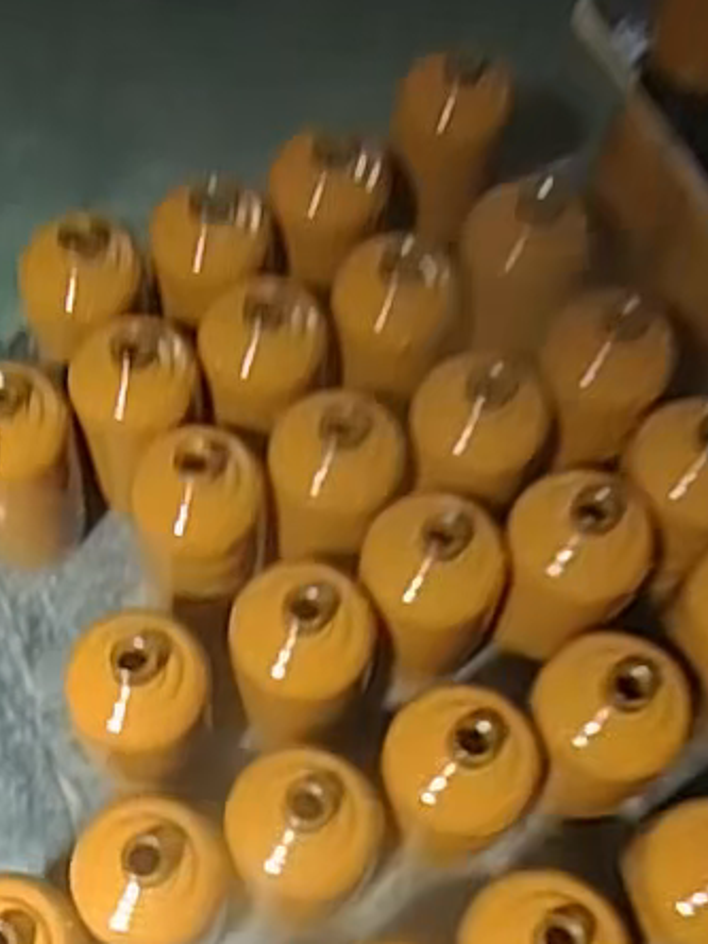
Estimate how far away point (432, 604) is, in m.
0.77
